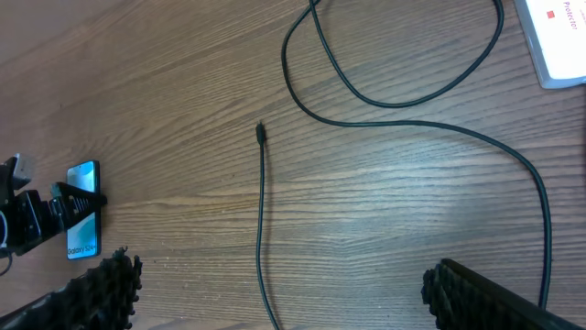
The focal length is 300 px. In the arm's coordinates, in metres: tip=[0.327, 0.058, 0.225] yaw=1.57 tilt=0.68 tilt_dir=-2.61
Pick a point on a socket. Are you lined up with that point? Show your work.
Socket: at (557, 37)
Going straight down, the gripper lands at: (377, 228)
Gap right in the image ~ 0.158 m
Gap up in the image ~ 0.165 m
Image right, in the arm's axes = (cos(yaw), sin(yaw)) = (cos(1.57), sin(1.57)) = (0.001, 1.000)
Image up, in the arm's axes = (-sin(yaw), cos(yaw)) = (-1.000, 0.001)
Move = gap right * image right + gap up * image up = 0.158 * (0.001, 1.000) + 0.165 * (-1.000, 0.001) = (-0.165, 0.158) m
Target = tip + move = (0.327, 0.058) + (-0.165, 0.158) = (0.162, 0.216) m
Distance to move = sqrt((-0.165)**2 + 0.158**2) = 0.228 m
Lined up (within 0.02 m)? 0.228 >= 0.02, so no
